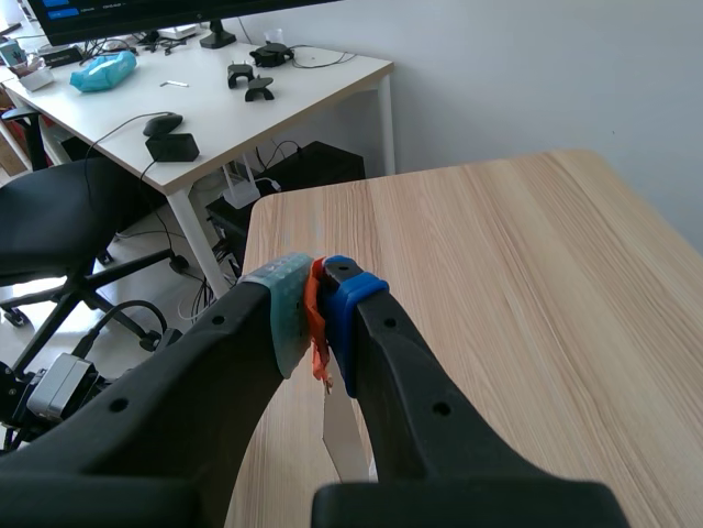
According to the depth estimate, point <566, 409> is 0.419 m from the camera.
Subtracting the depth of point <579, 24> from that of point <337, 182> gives 0.460 m.
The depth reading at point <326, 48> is 1.281 m.
